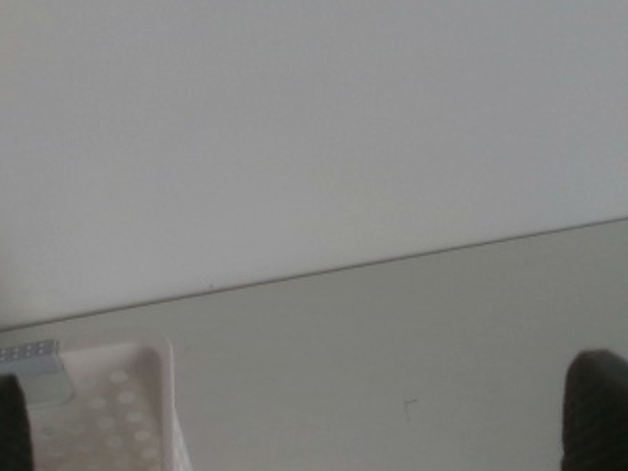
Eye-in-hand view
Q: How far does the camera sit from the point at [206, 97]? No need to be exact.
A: Around 0.52 m.
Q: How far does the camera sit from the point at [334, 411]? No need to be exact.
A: Around 0.56 m.
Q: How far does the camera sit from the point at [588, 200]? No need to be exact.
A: Around 0.63 m.
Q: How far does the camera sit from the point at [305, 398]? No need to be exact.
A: Around 0.58 m.
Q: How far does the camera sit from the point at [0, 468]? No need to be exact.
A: Around 0.10 m.
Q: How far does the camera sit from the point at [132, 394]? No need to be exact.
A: Around 0.45 m.
